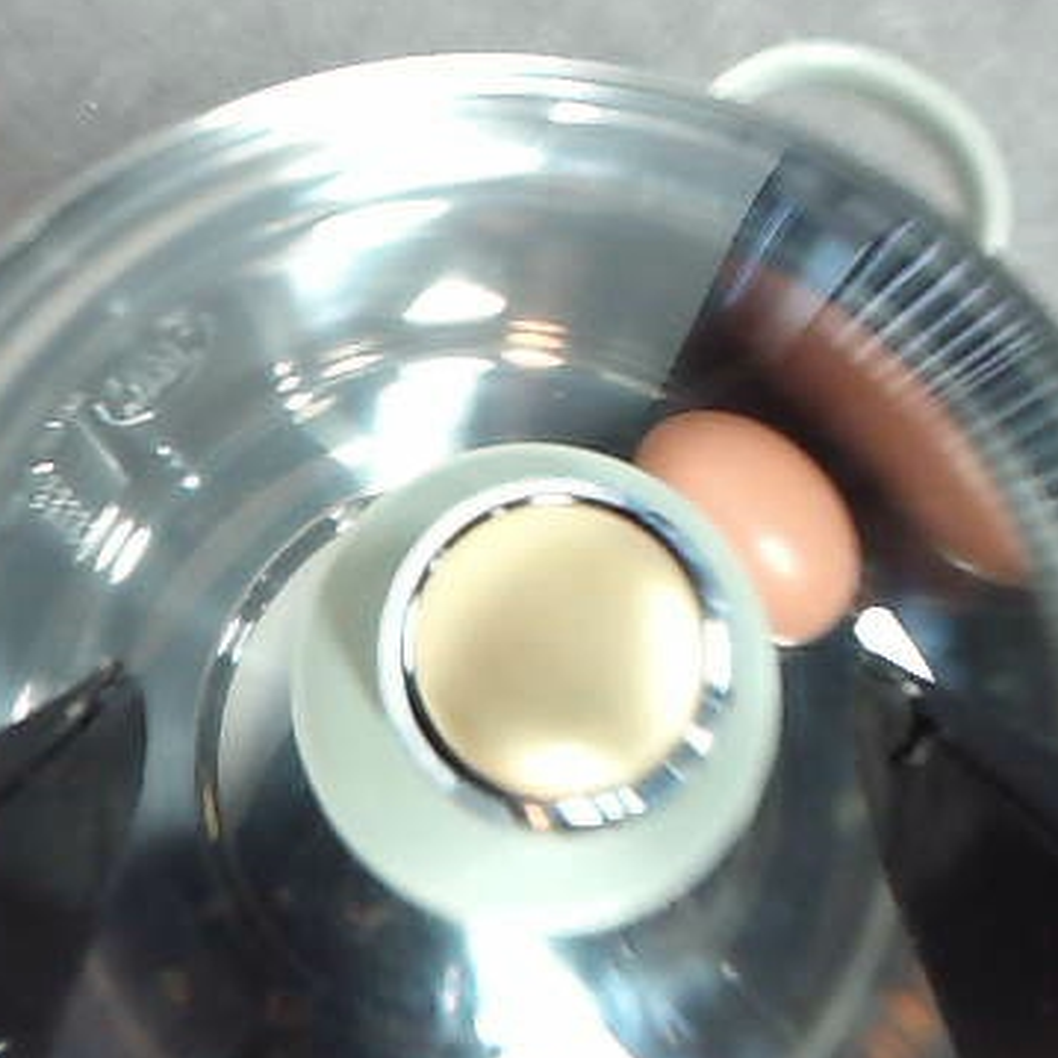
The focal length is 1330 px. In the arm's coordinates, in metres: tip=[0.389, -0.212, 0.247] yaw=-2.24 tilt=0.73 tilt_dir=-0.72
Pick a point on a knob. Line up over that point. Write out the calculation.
Knob: at (552, 679)
Where the gripper would land: (487, 757)
Offset right in the image ≈ 0.008 m
Offset up in the image ≈ 0.009 m
Image right, in the arm's axes = (cos(yaw), sin(yaw)) = (cos(-2.24), sin(-2.24)) = (-0.620, -0.784)
Image up, in the arm's axes = (-sin(yaw), cos(yaw)) = (0.784, -0.620)
Move = offset right × image right + offset up × image up = 0.008 × (-0.620, -0.784) + 0.009 × (0.784, -0.620) = (0.002, -0.012) m
Target = tip + move = (0.389, -0.212) + (0.002, -0.012) = (0.391, -0.224) m
Distance to move = √(0.002² + (-0.012)²) = 0.012 m
Lined up before the move (within 0.02 m)? 0.012 < 0.02, so yes
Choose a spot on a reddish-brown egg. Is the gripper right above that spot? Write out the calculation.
Reddish-brown egg: at (758, 514)
Where the gripper would land: (487, 757)
Offset right in the image ≈ 0.062 m
Offset up in the image ≈ 0.065 m
Image right, in the arm's axes = (cos(yaw), sin(yaw)) = (cos(-2.24), sin(-2.24)) = (-0.620, -0.784)
Image up, in the arm's axes = (-sin(yaw), cos(yaw)) = (0.784, -0.620)
Move = offset right × image right + offset up × image up = 0.062 × (-0.620, -0.784) + 0.065 × (0.784, -0.620) = (0.013, -0.089) m
Target = tip + move = (0.389, -0.212) + (0.013, -0.089) = (0.402, -0.301) m
Distance to move = √(0.013² + (-0.089)²) = 0.090 m
Lined up (within 0.02 m)? 0.090 ≥ 0.02, so no
